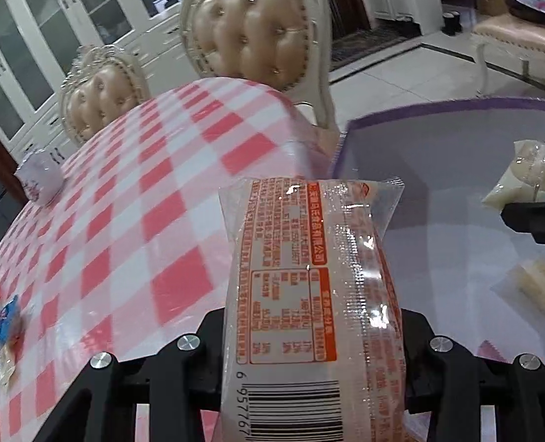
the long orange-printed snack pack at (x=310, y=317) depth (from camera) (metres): 0.076
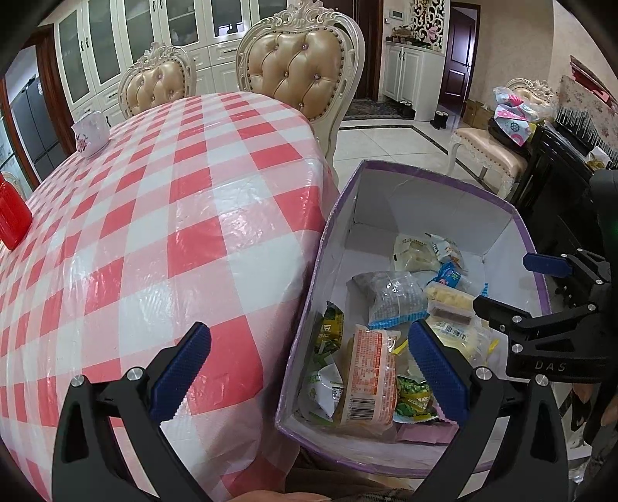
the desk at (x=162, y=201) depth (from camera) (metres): 0.241
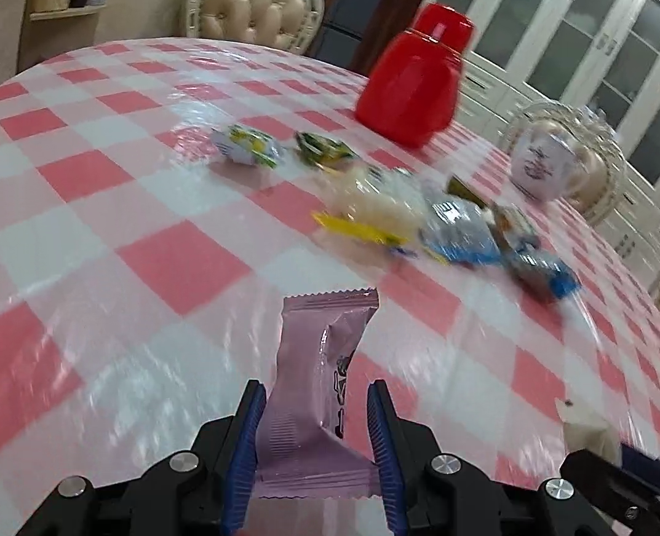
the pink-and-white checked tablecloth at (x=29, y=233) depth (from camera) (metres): 0.159
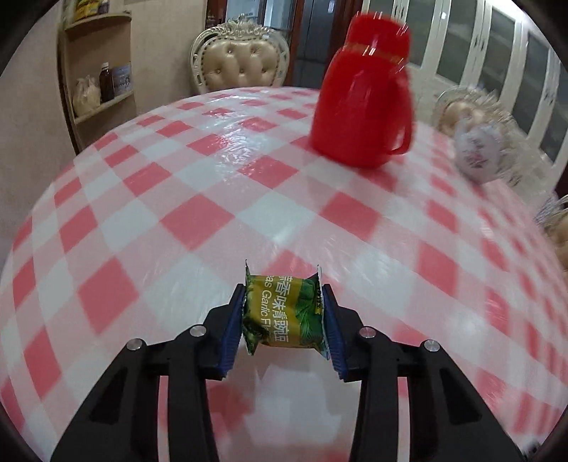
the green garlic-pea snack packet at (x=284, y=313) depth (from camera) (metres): 0.103
